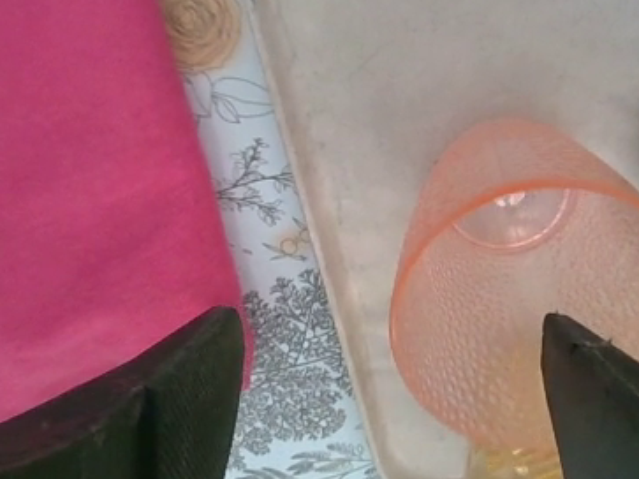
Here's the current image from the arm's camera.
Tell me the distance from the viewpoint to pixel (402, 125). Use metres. approx. 0.248 metres
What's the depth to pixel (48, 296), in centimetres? approx. 24.9 centimetres
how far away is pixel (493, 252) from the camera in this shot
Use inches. approx. 10.4 inches
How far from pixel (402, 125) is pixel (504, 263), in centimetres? approx. 6.8 centimetres
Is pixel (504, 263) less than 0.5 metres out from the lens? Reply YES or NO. YES
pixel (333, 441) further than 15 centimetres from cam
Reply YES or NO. YES
